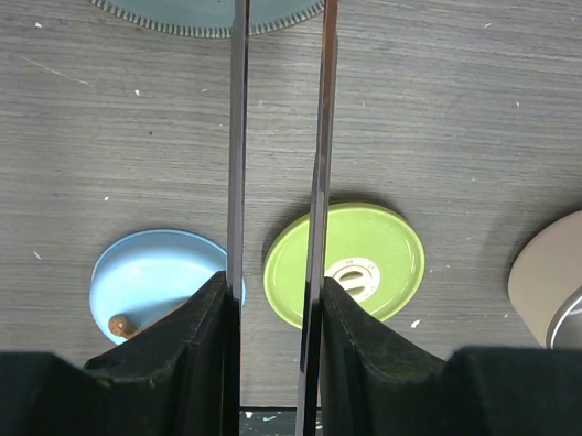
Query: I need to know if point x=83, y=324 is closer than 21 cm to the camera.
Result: no
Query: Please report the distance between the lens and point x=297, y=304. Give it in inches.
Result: 12.5 in
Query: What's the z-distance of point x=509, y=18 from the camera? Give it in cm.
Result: 24.1 cm
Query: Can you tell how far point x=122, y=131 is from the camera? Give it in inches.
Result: 9.8 in
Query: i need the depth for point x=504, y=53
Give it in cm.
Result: 25.0 cm
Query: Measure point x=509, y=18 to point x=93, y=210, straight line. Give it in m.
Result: 0.270 m
